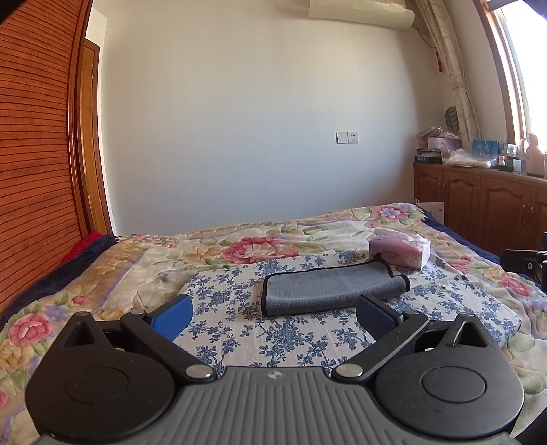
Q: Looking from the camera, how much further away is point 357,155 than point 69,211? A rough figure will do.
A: Roughly 1054 millimetres
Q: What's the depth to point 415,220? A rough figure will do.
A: Roughly 1005 millimetres
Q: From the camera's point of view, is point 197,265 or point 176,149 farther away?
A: Point 176,149
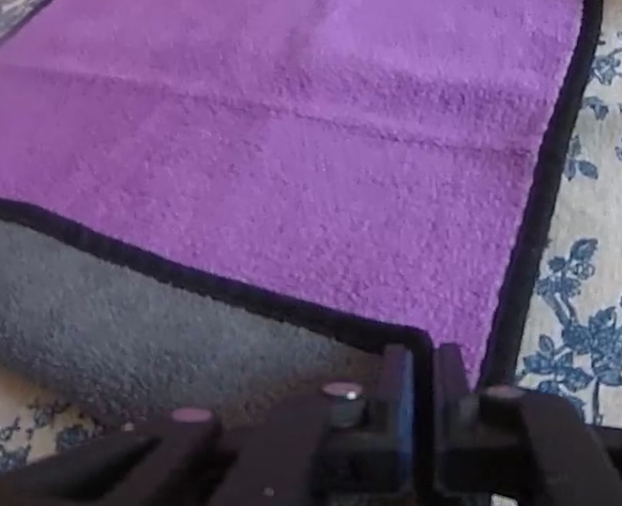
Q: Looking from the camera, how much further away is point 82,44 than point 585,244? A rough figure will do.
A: Roughly 111 millimetres
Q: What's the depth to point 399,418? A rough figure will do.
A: Roughly 98 millimetres
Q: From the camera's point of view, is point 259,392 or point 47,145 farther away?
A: Point 47,145
